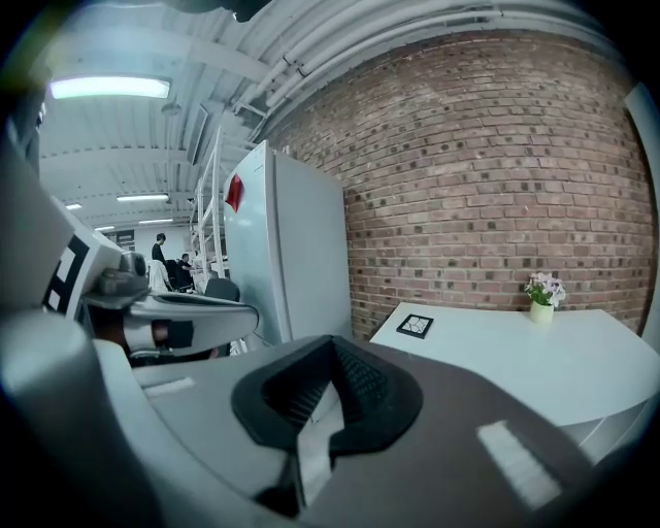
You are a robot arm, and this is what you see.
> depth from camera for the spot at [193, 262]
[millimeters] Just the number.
2569
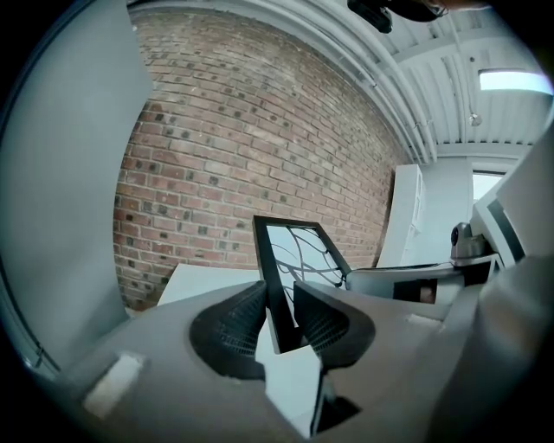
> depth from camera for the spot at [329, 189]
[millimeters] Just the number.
813
